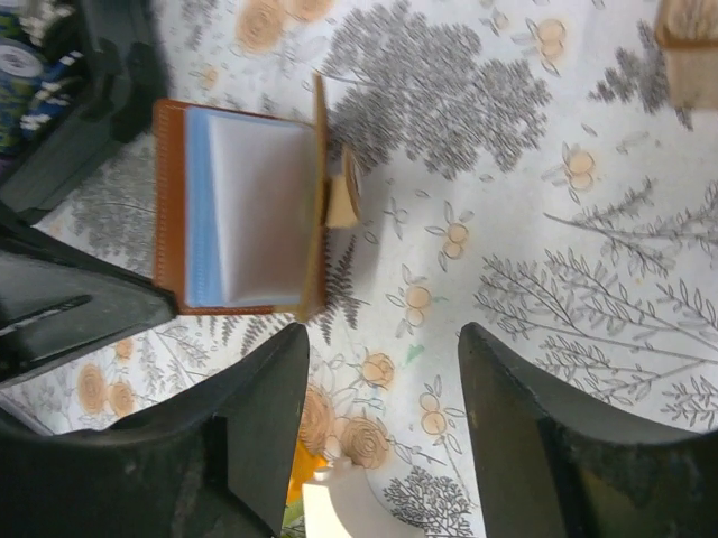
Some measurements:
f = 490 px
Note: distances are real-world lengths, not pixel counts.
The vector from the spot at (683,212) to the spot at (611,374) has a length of 6.9 cm.
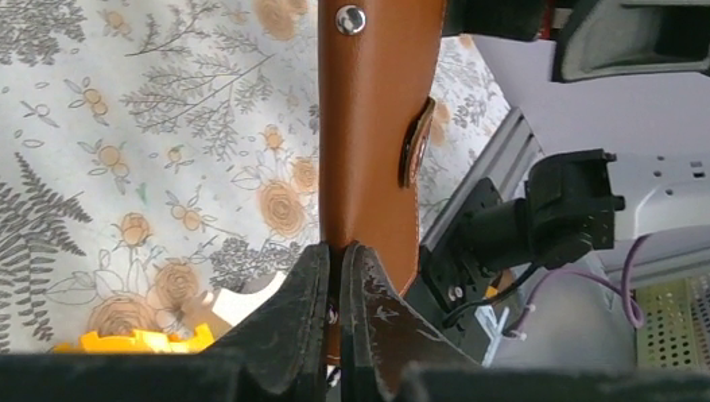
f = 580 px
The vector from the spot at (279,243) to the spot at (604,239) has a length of 27.6 cm.
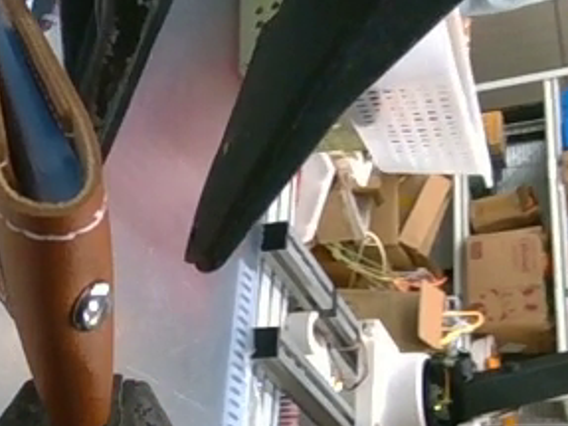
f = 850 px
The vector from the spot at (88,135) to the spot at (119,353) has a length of 48.9 cm.
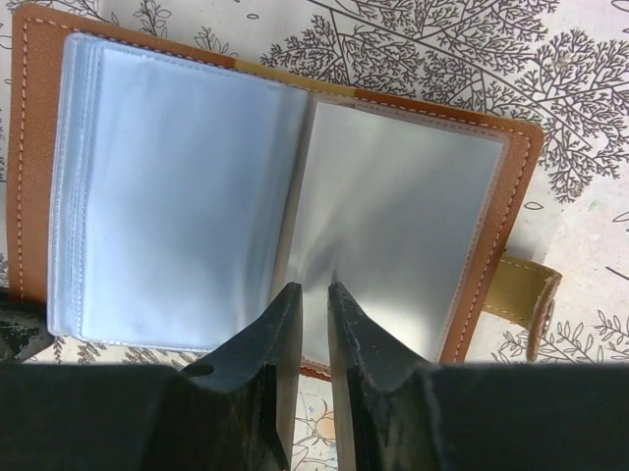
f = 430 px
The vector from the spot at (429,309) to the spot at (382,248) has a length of 2.6 cm.
